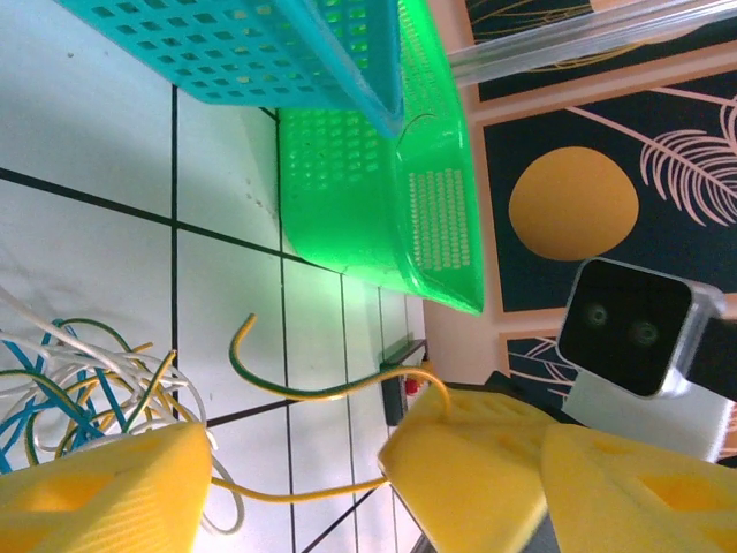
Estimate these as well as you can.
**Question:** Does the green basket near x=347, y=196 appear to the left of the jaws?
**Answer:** yes

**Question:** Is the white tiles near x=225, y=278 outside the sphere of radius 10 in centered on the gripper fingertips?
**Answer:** no

